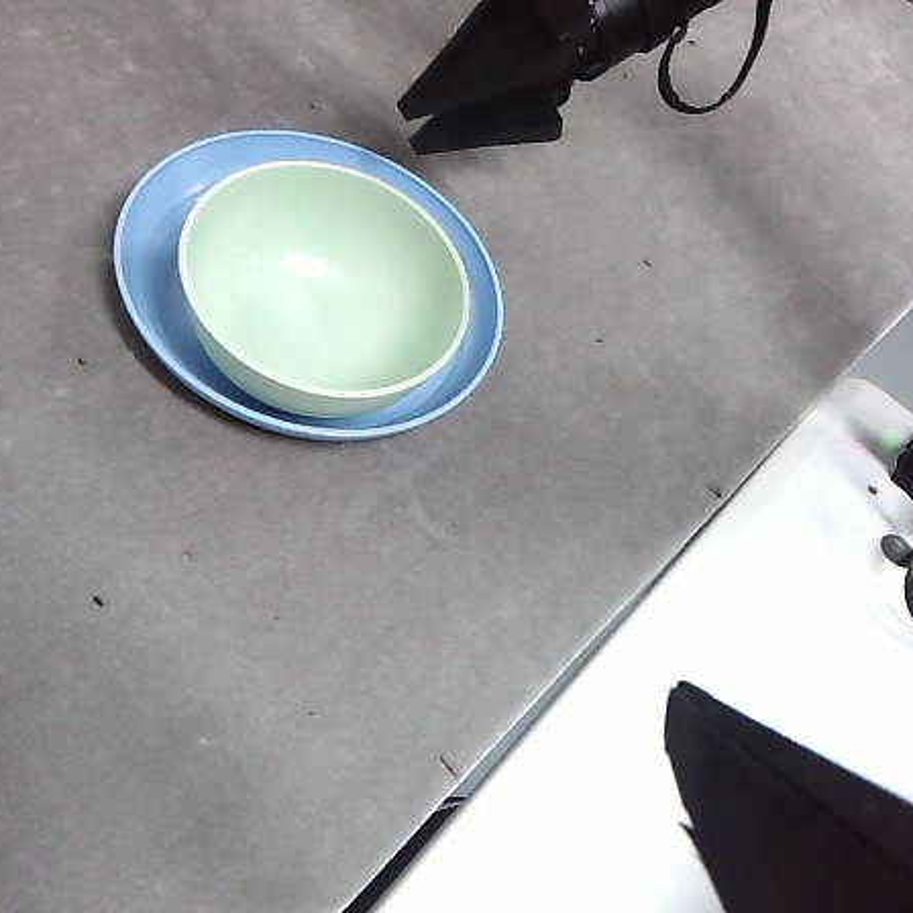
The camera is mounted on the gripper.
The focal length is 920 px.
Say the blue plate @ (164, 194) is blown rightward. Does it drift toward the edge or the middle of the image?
the middle

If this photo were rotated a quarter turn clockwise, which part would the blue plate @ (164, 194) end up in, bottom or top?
top

